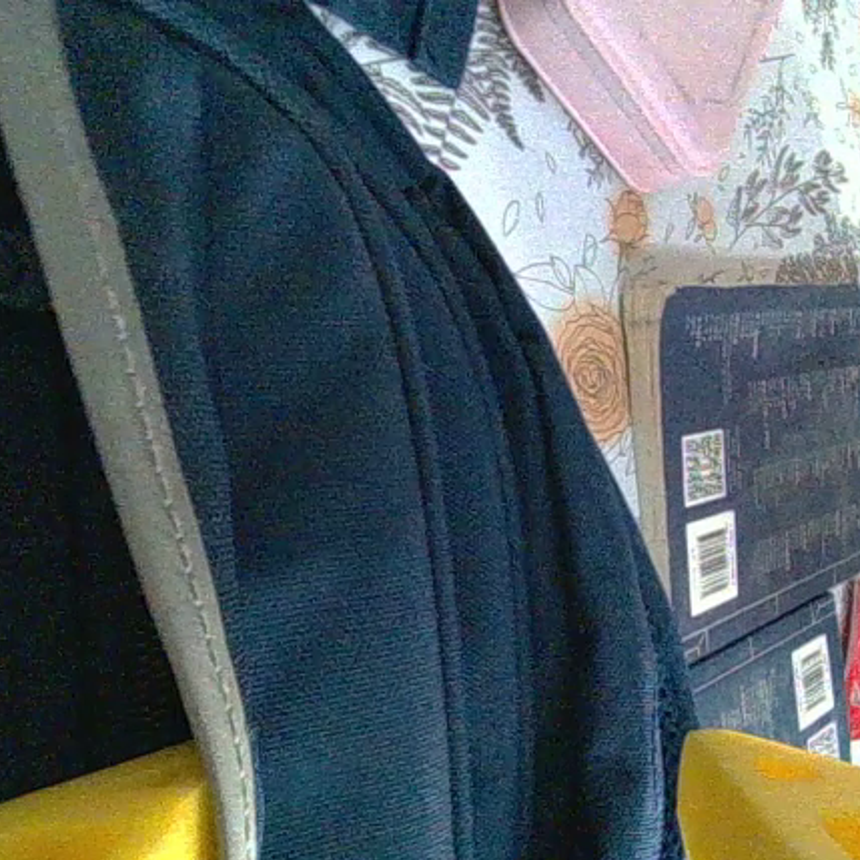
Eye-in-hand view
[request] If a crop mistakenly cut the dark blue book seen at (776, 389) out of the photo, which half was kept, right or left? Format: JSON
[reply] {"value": "left"}
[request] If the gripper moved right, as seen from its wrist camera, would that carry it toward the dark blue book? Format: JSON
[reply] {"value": "yes"}
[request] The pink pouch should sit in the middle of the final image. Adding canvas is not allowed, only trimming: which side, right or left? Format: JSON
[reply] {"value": "left"}
